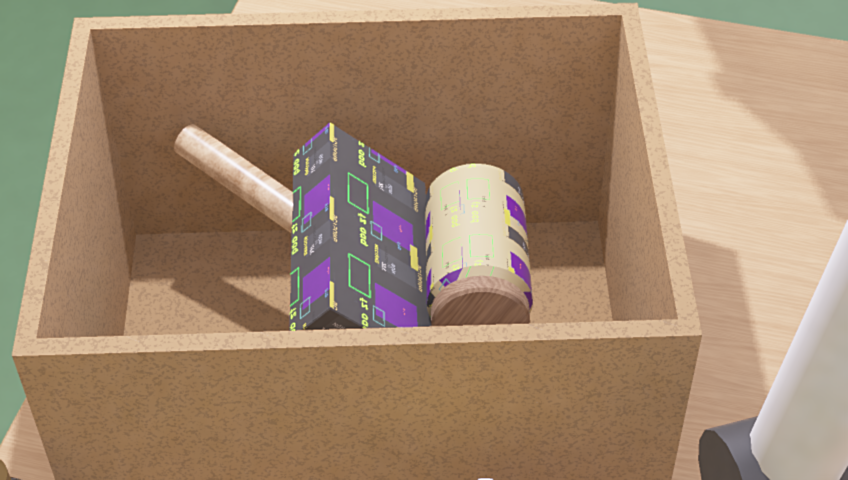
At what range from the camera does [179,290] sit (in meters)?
1.186

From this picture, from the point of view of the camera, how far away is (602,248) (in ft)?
3.964

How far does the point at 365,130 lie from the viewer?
45.12 inches

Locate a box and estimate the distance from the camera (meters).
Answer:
[355, 239], 1.006 meters

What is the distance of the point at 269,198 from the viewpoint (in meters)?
1.087

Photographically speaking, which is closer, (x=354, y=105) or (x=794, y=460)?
(x=794, y=460)

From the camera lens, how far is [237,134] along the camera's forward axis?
114.5 cm

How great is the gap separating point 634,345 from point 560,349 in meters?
0.043

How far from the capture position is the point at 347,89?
111.4 centimetres

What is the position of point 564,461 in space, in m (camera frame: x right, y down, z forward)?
(0.091, 0.143, 0.973)

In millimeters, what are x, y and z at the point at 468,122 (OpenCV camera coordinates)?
(34, -89, 1143)

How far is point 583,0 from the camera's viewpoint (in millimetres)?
1422

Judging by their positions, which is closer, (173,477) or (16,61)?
(173,477)

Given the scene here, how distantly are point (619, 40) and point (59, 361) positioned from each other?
0.461 meters

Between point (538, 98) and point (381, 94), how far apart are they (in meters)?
0.117

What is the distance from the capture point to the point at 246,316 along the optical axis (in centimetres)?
116.8

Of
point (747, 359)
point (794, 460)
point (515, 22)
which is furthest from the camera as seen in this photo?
point (747, 359)

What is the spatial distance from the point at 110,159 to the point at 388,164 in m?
0.211
